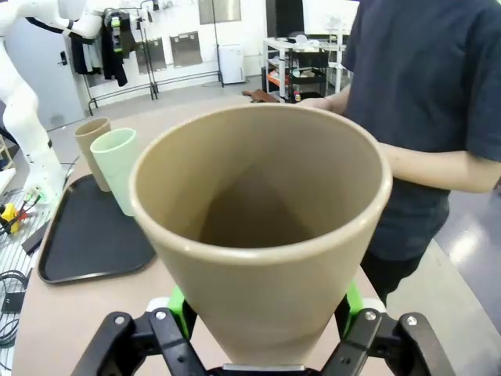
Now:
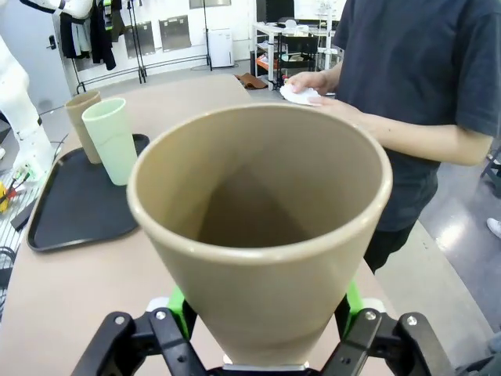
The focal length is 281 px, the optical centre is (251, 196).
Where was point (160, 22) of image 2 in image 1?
[171, 38]
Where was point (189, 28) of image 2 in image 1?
[199, 44]
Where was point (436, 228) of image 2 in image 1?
[450, 245]
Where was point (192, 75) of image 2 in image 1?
[204, 92]
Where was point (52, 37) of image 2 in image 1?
[63, 52]
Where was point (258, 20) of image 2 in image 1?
[269, 36]
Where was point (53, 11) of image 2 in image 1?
[61, 31]
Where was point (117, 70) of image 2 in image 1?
[128, 87]
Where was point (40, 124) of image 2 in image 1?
[50, 146]
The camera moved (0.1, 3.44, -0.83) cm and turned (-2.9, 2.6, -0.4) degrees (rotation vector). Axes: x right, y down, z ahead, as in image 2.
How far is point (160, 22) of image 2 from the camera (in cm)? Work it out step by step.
Match in image 1: (171, 38)
Lens distortion: too large to triangulate
Depth by eye ≈ 341.8 cm
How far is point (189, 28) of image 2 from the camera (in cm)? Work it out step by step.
Match in image 1: (199, 44)
Lens distortion: too large to triangulate
Depth by eye ≈ 361.4 cm
